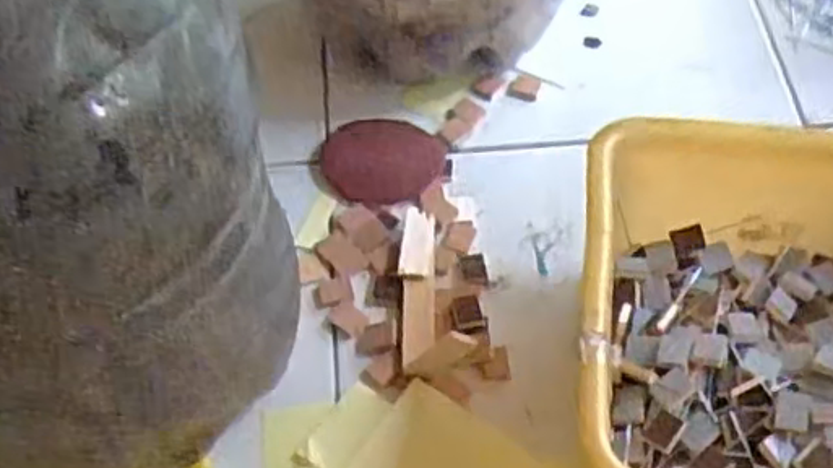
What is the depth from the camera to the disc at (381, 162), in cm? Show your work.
Edges: (314, 160), (447, 161)
Actual span across the line of sight ≈ 10.6 cm
Span in pixels = √((447 − 314)² + (161 − 160)²) = 133 px
Focal length ≈ 950 px
Depth = focal length × actual span / span in pixels = 950 × 10.6 / 133 = 75.7 cm
